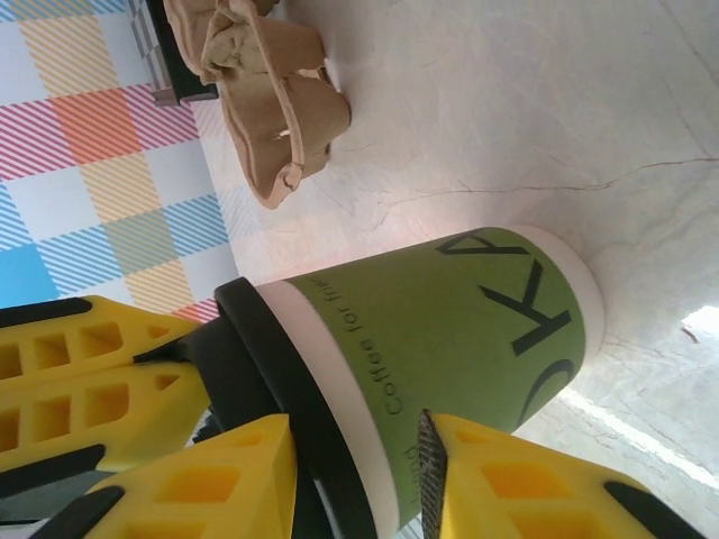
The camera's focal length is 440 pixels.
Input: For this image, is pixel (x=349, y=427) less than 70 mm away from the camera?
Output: nope
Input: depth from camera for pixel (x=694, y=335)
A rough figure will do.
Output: 12 cm
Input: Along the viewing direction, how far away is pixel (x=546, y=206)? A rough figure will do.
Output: 15 cm
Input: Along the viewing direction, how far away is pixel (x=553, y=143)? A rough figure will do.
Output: 14 cm
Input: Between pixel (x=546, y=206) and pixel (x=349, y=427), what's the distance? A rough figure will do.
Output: 11 cm
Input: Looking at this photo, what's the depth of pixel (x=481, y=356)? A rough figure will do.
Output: 12 cm
